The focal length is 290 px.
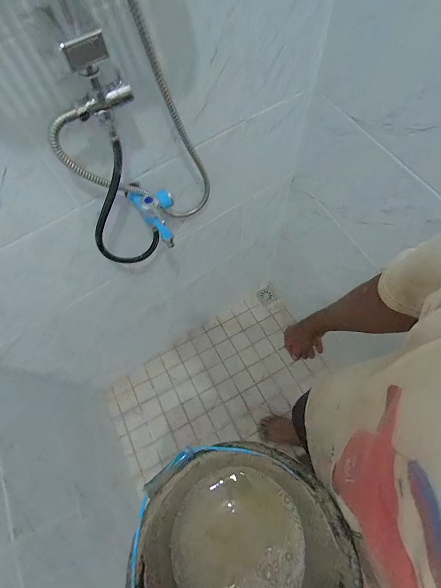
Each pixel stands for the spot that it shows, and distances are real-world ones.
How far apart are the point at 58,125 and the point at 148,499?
48.0 cm

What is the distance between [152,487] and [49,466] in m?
0.458

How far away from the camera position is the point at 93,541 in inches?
26.48

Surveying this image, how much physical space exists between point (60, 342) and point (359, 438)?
873 millimetres

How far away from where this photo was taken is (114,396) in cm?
109.7

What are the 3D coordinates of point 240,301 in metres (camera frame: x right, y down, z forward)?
(0.086, 0.034, 1.252)

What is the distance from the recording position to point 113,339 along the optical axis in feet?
3.543

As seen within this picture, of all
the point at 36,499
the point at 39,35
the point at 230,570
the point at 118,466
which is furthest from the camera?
the point at 118,466

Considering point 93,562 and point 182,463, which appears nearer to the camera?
point 182,463

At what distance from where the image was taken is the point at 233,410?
1111 mm

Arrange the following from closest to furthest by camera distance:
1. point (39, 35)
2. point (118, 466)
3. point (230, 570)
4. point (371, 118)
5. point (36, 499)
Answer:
point (39, 35), point (230, 570), point (371, 118), point (36, 499), point (118, 466)

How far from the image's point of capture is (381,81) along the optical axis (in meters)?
0.489

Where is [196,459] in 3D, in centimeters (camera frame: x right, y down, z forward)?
(-3.2, 22.1, 38.9)

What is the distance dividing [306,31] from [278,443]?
113.1cm

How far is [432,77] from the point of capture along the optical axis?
1.376ft

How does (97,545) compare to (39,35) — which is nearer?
(39,35)

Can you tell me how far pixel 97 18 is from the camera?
34.7cm

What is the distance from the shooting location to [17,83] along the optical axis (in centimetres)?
35.0

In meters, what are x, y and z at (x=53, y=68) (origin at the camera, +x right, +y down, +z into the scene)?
(-0.203, -0.273, 0.351)

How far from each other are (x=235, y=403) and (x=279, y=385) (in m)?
0.186

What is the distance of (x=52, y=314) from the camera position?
2.417 ft

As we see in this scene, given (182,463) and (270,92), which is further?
(270,92)

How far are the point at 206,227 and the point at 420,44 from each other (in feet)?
1.873
